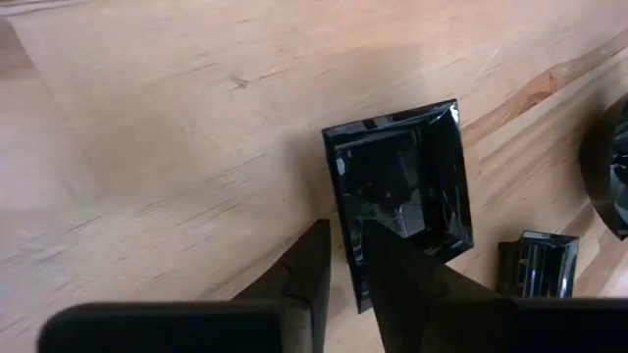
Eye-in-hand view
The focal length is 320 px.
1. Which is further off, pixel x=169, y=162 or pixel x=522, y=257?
Pixel x=522, y=257
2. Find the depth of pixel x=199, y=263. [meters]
Approx. 0.093 meters
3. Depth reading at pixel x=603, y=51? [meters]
Approx. 0.223 meters
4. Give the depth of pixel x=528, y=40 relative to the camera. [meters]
Approx. 0.175 meters
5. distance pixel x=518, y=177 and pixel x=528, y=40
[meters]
Approx. 0.076 meters
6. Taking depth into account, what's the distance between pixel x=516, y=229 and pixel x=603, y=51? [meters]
Approx. 0.155 meters
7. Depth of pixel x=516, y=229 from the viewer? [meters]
Approx. 0.179 meters
